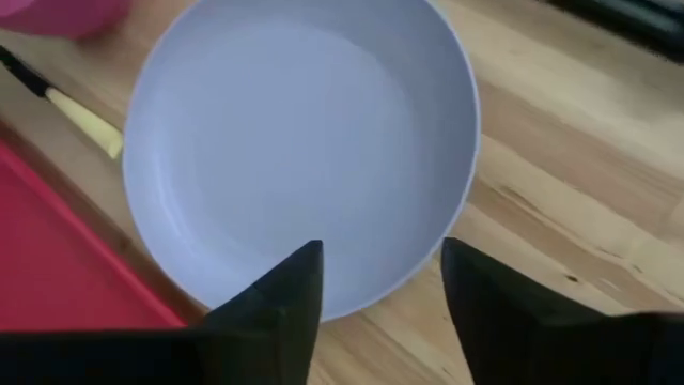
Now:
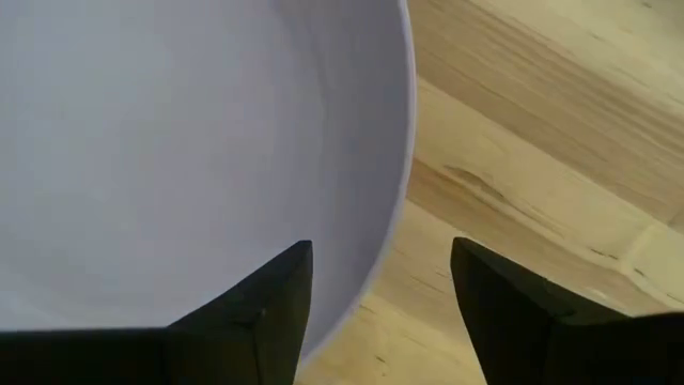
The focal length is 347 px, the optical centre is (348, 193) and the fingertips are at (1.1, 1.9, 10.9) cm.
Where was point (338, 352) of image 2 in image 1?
[408, 300]
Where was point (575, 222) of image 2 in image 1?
[586, 228]
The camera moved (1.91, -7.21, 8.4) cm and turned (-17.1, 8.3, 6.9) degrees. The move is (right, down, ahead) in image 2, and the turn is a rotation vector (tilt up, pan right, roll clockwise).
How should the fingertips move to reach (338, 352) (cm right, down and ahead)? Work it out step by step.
Match in image 1: (408, 300)
Lens distortion: small
Without the rotation = (408, 300) rotated by (17.1, -8.3, -6.9) degrees = (361, 188)
Shift in y = 188 - 352 = -164 px
Pixels from centre = 188 - 193 = -5 px
Depth = (focal length * move down - pixels from centre * move ahead) / shift = (347 * (-7.21) - (-5) * 8.4) / (-164) = (-2501.87 - (-42)) / (-164) = -2459.87 / (-164) = 15.0 cm
Right of the camera = (x - centre x) * depth / focal length = (338 - 348) * 15.0 / 347 = -0.4 cm
Down from the camera = (y - centre y) * depth / focal length = (352 - 193) * 15.0 / 347 = 6.9 cm
From the fingertips = (right, down, depth) - fingertips = (-0.4, 6.9, 15.0) - (1.1, 1.9, 10.9) = (-1.5, 5.0, 4.1) cm
Between the fingers? no
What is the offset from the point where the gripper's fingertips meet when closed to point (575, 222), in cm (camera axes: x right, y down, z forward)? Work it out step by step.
Match in image 1: (586, 228)
Lens distortion: small
Without the rotation = (586, 228) rotated by (17.1, -8.3, -6.9) degrees = (519, 100)
Shift in y = 100 - 222 = -122 px
Pixels from centre = 100 - 193 = -93 px
Depth = (focal length * move down - pixels from centre * move ahead) / shift = (347 * (-7.21) - (-93) * 8.4) / (-122) = (-2501.87 - (-781.2)) / (-122) = -1720.67 / (-122) = 14.1 cm
Right of the camera = (x - centre x) * depth / focal length = (575 - 348) * 14.1 / 347 = 9.2 cm
Down from the camera = (y - centre y) * depth / focal length = (222 - 193) * 14.1 / 347 = 1.2 cm
From the fingertips = (right, down, depth) - fingertips = (9.2, 1.2, 14.1) - (1.1, 1.9, 10.9) = (8.1, -0.7, 3.2) cm
Between the fingers? no
